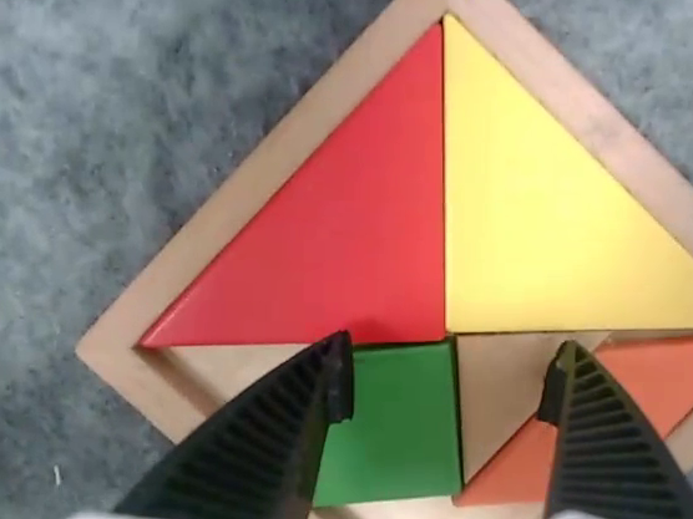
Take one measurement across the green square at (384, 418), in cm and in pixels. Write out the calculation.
Real size ≈ 3.6 cm
Endpoints: (380, 346), (389, 499)
Size in pixels = √((389 - 380)² + (499 - 346)²) = 153 px
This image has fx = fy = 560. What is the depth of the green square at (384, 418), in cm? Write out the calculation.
Distance = focal length × real size / size in pixels = 560 × 3.6 / 153 = 13.2 cm
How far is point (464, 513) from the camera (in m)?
0.14
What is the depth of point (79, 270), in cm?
13.7
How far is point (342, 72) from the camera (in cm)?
12.4
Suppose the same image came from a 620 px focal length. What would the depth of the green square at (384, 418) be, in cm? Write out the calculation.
Distance = focal length × real size / size in pixels = 620 × 3.6 / 153 = 14.6 cm
